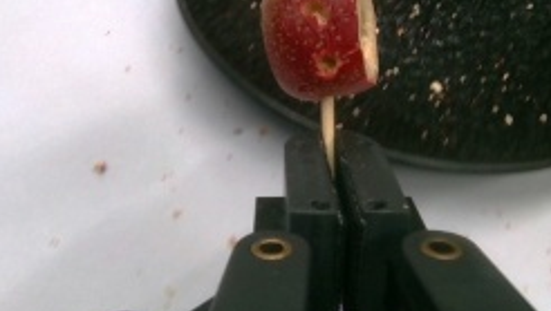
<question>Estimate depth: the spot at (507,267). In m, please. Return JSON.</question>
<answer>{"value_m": 0.160}</answer>
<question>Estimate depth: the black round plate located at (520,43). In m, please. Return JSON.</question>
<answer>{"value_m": 0.214}</answer>
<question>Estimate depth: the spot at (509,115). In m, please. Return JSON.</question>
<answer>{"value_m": 0.180}</answer>
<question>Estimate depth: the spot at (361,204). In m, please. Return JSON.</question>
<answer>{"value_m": 0.076}</answer>
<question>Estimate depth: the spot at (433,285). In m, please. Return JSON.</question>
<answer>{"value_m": 0.061}</answer>
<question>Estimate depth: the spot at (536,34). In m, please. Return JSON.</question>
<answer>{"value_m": 0.217}</answer>
